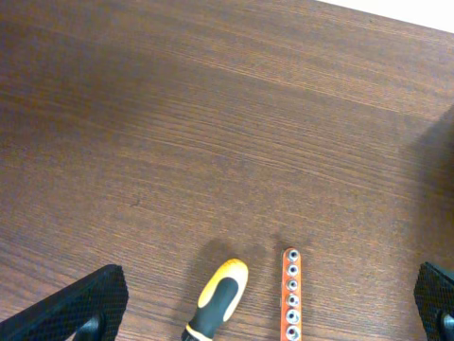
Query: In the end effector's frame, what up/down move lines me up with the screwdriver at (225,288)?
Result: Down 122 mm.
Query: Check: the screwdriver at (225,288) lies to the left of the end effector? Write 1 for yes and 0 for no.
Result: 1
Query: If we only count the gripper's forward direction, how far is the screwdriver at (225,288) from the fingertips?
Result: 110 mm.
